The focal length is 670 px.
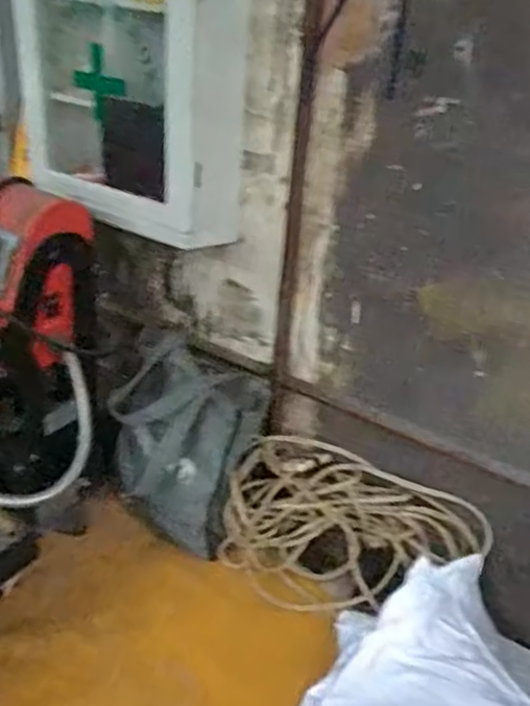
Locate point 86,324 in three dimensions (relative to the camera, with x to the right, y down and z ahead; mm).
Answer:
(-244, -39, 917)

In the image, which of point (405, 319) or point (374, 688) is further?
point (405, 319)

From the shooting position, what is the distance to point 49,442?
37.48 inches

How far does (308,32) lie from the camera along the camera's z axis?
777 millimetres

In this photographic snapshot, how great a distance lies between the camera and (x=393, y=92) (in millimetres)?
746

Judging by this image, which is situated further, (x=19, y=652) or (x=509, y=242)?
(x=19, y=652)

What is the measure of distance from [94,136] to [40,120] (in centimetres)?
9.2

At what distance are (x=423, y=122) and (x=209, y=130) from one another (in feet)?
0.84

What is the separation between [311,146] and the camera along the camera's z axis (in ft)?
2.72

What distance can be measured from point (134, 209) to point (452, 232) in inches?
15.74

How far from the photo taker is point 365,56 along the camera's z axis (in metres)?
0.76

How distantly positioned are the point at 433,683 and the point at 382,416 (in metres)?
0.33

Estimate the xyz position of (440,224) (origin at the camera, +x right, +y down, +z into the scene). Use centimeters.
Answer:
(20.8, -15.2, 78.8)

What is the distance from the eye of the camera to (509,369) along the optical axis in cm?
80.1

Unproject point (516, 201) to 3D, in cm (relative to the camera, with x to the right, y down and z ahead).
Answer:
(27.7, -16.6, 73.2)

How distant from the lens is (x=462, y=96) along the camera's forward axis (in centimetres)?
70.8

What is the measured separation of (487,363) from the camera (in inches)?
32.18

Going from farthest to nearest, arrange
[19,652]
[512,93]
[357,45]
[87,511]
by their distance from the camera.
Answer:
[87,511] → [19,652] → [357,45] → [512,93]

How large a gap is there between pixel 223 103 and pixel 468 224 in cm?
33.2

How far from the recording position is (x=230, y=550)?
963mm

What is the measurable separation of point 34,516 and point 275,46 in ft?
2.31

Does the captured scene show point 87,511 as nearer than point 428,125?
No

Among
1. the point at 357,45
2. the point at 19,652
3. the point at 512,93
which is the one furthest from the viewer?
the point at 19,652
